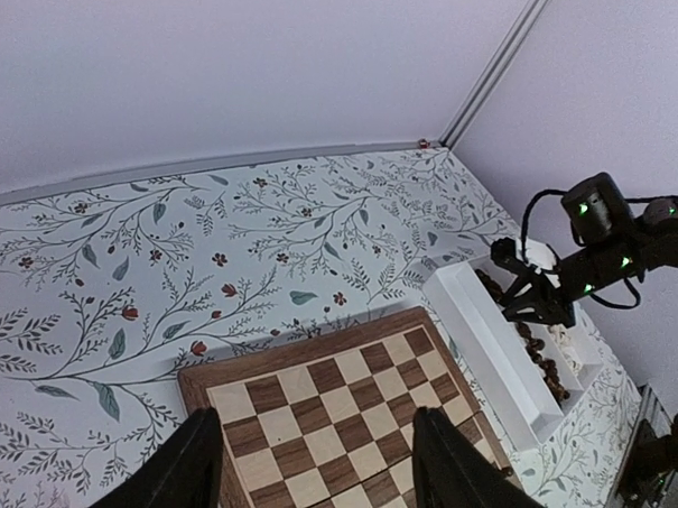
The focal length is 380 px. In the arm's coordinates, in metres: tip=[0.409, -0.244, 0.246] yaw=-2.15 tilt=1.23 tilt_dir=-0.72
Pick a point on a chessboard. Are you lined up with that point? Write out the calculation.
Chessboard: at (315, 412)
Spot straight below the gripper: (211, 488)
Offset right in the picture: about 0.080 m
Offset up in the picture: about 0.075 m
Picture right, in the arm's axes = (cos(yaw), sin(yaw)) = (cos(-2.15), sin(-2.15)) = (-0.547, -0.837)
Picture up, in the arm's axes = (-sin(yaw), cos(yaw)) = (0.837, -0.547)
Move = offset right * picture right + offset up * picture up = 0.080 * (-0.547, -0.837) + 0.075 * (0.837, -0.547) = (0.019, -0.108) m
New position = tip + move = (0.409, -0.244) + (0.019, -0.108) = (0.428, -0.352) m
Length of the move = sqrt(0.019^2 + (-0.108)^2) = 0.110 m
Lined up (within 0.02 m)? 0.110 >= 0.02, so no
